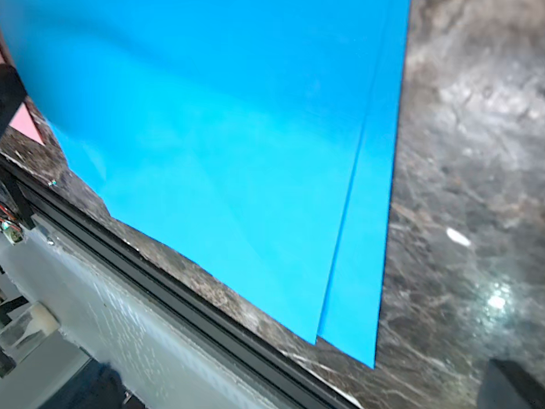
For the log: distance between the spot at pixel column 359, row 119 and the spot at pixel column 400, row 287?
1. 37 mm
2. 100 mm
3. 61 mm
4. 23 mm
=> 3. 61 mm
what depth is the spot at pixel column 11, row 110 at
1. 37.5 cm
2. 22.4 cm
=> 2. 22.4 cm
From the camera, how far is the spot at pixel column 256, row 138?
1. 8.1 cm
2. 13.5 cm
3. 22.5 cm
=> 2. 13.5 cm
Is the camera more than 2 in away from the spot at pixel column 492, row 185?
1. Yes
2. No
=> 1. Yes
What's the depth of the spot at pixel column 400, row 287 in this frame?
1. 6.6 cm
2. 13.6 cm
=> 2. 13.6 cm
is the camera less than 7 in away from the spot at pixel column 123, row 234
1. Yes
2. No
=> 2. No
